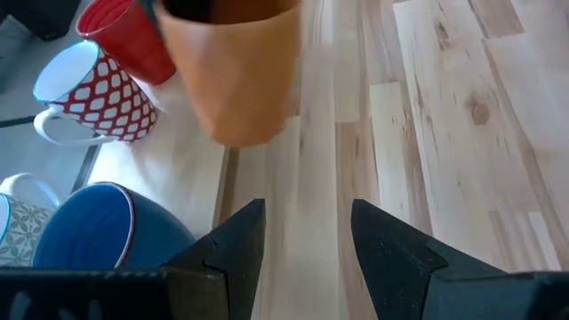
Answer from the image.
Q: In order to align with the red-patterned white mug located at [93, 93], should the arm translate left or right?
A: The answer is left.
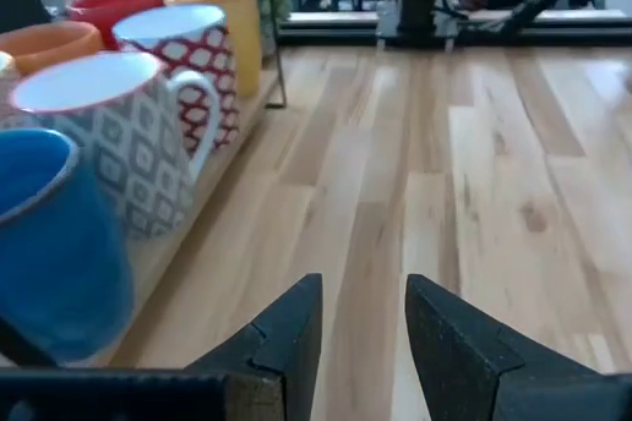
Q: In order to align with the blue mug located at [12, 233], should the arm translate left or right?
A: The answer is left.
